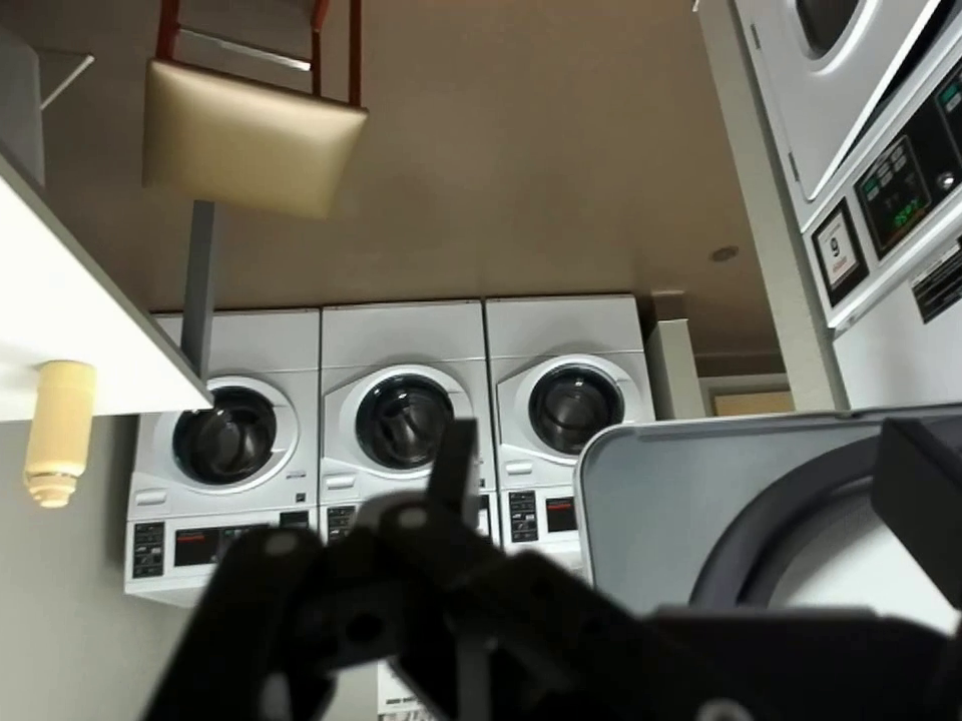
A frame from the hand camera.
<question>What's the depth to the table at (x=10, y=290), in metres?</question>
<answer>It's roughly 1.27 m from the lens.</answer>
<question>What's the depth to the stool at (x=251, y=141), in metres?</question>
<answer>It's roughly 1.44 m from the lens.</answer>
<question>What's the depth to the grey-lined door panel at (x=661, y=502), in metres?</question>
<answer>It's roughly 0.29 m from the lens.</answer>
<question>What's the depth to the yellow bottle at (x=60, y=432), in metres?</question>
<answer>It's roughly 1.55 m from the lens.</answer>
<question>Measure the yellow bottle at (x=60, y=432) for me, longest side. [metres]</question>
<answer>Approximately 0.31 m.</answer>
